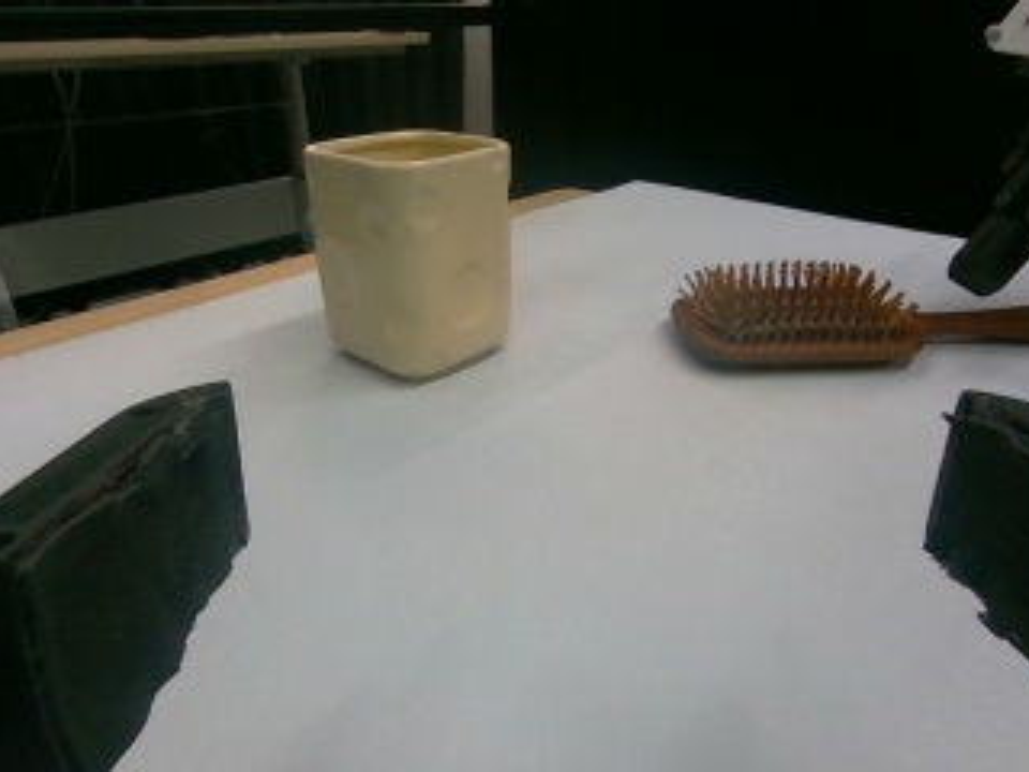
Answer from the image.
width of the cup: 9.8 cm
range to the handle: 39.5 cm
3D distance between the hairbrush at pixel (792, 313) and the handle at pixel (1020, 323): 14.1 cm
closer one (the hairbrush, the cup): The cup
